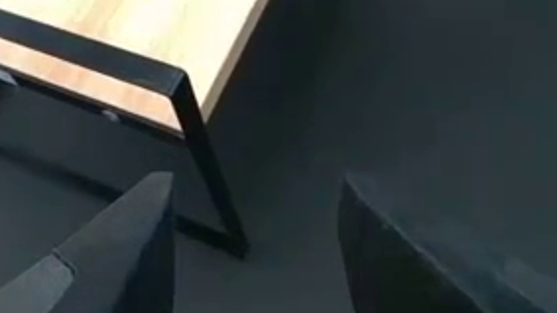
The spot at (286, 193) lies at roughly 37.8 centimeters from the camera.
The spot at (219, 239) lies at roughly 36.7 centimeters from the camera.
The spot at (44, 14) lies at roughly 25.8 centimeters from the camera.
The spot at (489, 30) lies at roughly 41.3 centimeters from the camera.
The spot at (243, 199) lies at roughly 37.8 centimeters from the camera.
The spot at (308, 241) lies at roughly 36.6 centimeters from the camera.
